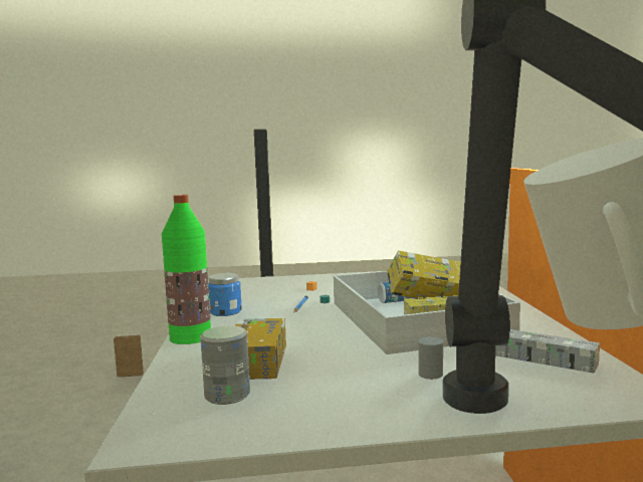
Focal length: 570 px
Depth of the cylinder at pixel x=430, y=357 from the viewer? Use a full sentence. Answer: From the lens, the cylinder at pixel x=430, y=357 is about 97.3 centimetres away.
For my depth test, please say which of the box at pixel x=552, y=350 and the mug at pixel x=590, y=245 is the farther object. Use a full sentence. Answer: Between the mug at pixel x=590, y=245 and the box at pixel x=552, y=350, the one that lies farther from the camera is the box.
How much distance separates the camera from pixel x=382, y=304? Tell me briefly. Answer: Pixel x=382, y=304 is at a depth of 145.1 centimetres.
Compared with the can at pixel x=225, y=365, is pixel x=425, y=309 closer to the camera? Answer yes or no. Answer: No
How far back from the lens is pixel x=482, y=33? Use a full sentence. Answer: From the viewpoint of this photo, pixel x=482, y=33 is 66.6 centimetres away.
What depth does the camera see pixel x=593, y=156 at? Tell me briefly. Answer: Along the camera's viewing axis, pixel x=593, y=156 is 38.5 centimetres out.
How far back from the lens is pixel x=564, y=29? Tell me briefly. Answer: The depth at pixel x=564, y=29 is 62.2 centimetres.
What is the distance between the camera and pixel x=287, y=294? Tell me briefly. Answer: The depth at pixel x=287, y=294 is 160.1 centimetres.
